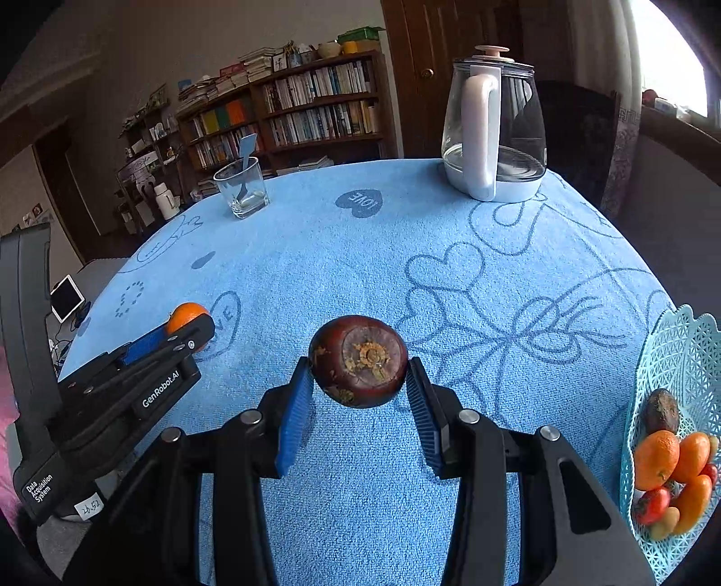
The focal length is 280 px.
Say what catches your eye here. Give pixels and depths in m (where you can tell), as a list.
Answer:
- dark purple mangosteen (358, 360): 0.105 m
- turquoise lattice fruit basket (684, 343)
- tangerine (187, 318): 0.172 m

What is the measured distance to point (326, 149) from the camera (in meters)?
1.640

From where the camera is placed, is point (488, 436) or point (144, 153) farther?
point (144, 153)

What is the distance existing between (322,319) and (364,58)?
1625 mm

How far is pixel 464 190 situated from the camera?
0.325 m

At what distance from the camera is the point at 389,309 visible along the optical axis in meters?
0.217

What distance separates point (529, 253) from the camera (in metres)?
0.230

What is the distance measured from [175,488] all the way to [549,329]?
9.17 inches

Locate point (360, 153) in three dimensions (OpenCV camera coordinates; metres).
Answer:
(0.018, -0.908, 1.606)

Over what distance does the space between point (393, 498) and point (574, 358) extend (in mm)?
157

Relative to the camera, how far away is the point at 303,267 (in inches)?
10.44

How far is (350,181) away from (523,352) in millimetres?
342

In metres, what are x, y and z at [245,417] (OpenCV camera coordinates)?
(-0.034, 0.037, 0.073)

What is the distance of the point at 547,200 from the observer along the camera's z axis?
0.976ft

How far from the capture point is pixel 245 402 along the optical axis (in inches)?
6.95

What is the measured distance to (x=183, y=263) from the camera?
0.319m

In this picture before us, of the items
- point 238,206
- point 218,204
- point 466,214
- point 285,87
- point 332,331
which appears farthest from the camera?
point 285,87

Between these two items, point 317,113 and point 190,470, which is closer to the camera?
point 190,470
